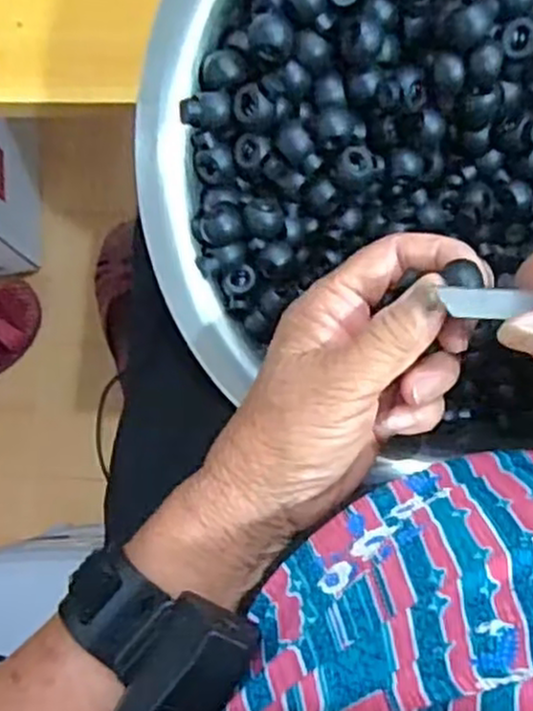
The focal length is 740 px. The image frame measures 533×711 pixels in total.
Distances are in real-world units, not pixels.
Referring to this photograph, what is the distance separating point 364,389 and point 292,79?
0.14m

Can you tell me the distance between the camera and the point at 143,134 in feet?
1.09

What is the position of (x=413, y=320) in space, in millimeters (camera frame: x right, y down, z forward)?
(55, -11, 278)

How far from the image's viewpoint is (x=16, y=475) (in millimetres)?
913

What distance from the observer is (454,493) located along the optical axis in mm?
271

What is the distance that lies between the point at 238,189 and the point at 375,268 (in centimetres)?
8.5

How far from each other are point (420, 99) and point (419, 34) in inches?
1.07

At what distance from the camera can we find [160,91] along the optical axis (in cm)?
33.2

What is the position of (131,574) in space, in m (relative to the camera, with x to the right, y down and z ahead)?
(-0.053, 0.087, 0.280)

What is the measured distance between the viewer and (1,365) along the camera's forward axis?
3.076 ft

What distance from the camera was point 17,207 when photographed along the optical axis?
0.93 meters

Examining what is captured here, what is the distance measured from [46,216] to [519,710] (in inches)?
35.78

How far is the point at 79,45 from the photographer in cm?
44.8

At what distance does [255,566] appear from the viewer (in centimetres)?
29.5

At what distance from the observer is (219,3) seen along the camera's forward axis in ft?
1.08

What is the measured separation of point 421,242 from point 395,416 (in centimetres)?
7.0

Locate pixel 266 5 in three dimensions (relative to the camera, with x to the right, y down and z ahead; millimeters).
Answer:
(0, -139, 324)
